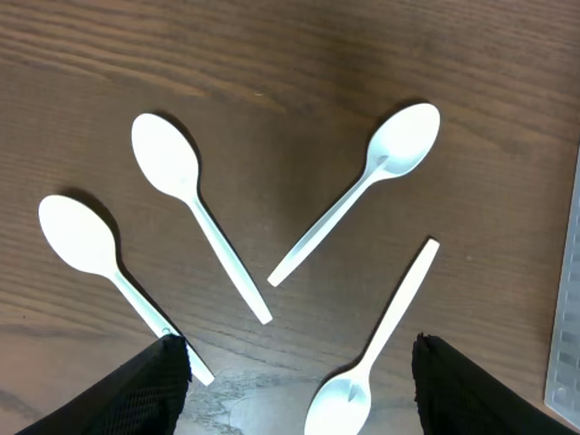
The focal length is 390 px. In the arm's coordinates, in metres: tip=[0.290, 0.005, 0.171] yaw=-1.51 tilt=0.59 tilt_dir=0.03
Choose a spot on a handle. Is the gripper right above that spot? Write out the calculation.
Handle: pixel (225, 253)
Going straight down, the gripper lands at: (289, 300)
Offset right in the image ≈ -0.046 m
Offset up in the image ≈ 0.033 m
Image right, in the arm's axes = (cos(yaw), sin(yaw)) = (cos(-1.51), sin(-1.51)) = (0.061, -0.998)
Image up, in the arm's axes = (-sin(yaw), cos(yaw)) = (0.998, 0.061)
Move = offset right * image right + offset up * image up = -0.046 * (0.061, -0.998) + 0.033 * (0.998, 0.061) = (0.030, 0.048) m
Goal = tip + move = (0.290, 0.005) + (0.030, 0.048) = (0.320, 0.053) m
Length of the move = sqrt(0.030^2 + 0.048^2) = 0.057 m
Lined up (within 0.02 m)? 0.057 >= 0.02, so no
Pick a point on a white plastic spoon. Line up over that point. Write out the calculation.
White plastic spoon: pixel (166, 157)
Going straight down, the gripper lands at: (289, 300)
Offset right in the image ≈ -0.088 m
Offset up in the image ≈ 0.099 m
Image right, in the arm's axes = (cos(yaw), sin(yaw)) = (cos(-1.51), sin(-1.51)) = (0.061, -0.998)
Image up, in the arm's axes = (-sin(yaw), cos(yaw)) = (0.998, 0.061)
Move = offset right * image right + offset up * image up = -0.088 * (0.061, -0.998) + 0.099 * (0.998, 0.061) = (0.093, 0.094) m
Goal = tip + move = (0.290, 0.005) + (0.093, 0.094) = (0.383, 0.099) m
Length of the move = sqrt(0.093^2 + 0.094^2) = 0.132 m
Lined up before the move (within 0.02 m)? 0.132 >= 0.02, so no
